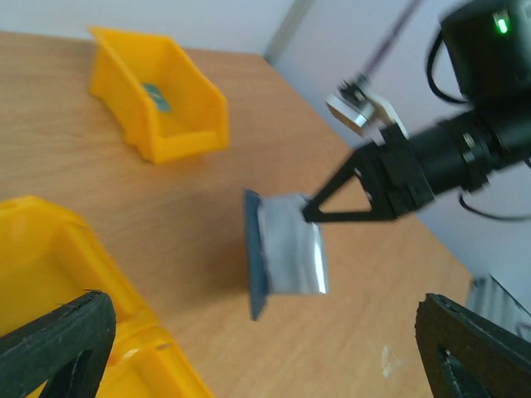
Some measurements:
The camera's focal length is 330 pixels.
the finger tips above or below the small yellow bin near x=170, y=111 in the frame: below
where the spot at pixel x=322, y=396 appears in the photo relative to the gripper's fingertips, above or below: below
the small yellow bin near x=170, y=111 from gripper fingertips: 44 cm
